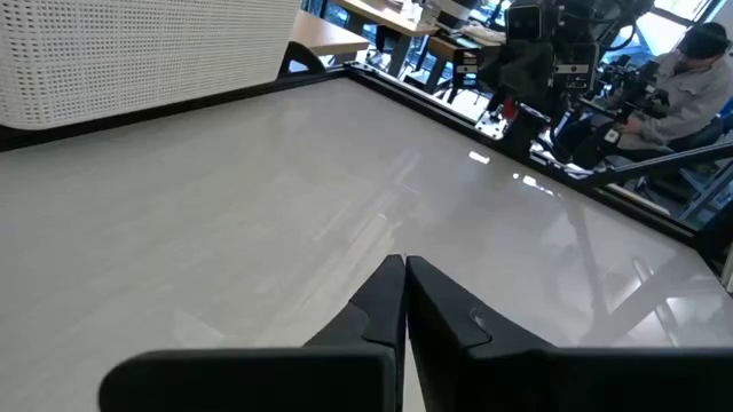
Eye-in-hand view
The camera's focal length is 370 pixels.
the spot at pixel (92, 36) observed depth (mm) = 277
the spot at pixel (562, 164) observed depth (mm) = 716
the spot at pixel (134, 86) observed depth (mm) = 331
the spot at pixel (554, 70) observed depth (mm) = 471
the spot at pixel (630, 362) observed depth (mm) = 35
the spot at pixel (395, 269) observed depth (mm) = 94
the spot at pixel (391, 325) ↔ the spot at pixel (562, 164) distance (mm) = 757
